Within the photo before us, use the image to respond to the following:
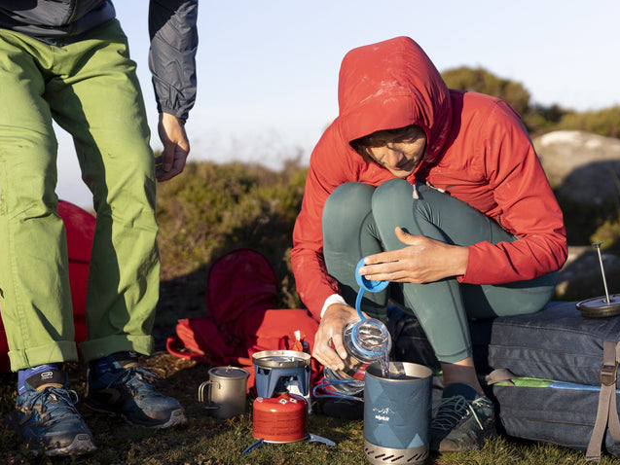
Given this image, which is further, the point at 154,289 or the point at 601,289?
the point at 601,289

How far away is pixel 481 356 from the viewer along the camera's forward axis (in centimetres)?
274

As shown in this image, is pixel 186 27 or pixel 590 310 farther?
pixel 186 27

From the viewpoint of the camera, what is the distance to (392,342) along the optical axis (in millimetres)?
2959

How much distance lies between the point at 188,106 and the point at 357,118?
3.29 feet

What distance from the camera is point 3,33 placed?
2.64m

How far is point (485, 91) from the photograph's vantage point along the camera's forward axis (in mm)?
12621

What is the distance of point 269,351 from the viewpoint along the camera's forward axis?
8.88 feet

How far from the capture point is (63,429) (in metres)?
2.23

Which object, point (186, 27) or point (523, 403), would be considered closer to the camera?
point (523, 403)

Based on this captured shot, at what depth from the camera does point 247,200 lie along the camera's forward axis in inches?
245

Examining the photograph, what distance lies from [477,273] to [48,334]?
5.09ft

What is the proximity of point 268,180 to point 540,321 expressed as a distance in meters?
5.92

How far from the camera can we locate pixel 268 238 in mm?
5846

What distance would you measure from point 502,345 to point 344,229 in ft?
2.60

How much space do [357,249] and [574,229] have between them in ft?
15.6

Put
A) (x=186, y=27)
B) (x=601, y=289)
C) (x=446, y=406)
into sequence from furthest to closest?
(x=601, y=289), (x=186, y=27), (x=446, y=406)

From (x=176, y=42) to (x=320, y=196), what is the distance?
3.25 ft

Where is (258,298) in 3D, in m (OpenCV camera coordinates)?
(-0.29, 0.37, 3.79)

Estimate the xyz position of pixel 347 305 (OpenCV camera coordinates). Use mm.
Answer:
(149, 288, 2650)

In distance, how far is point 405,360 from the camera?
2946 millimetres

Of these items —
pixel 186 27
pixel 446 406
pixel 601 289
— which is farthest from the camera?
pixel 601 289

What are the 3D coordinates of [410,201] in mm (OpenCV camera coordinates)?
(390, -119, 2626)
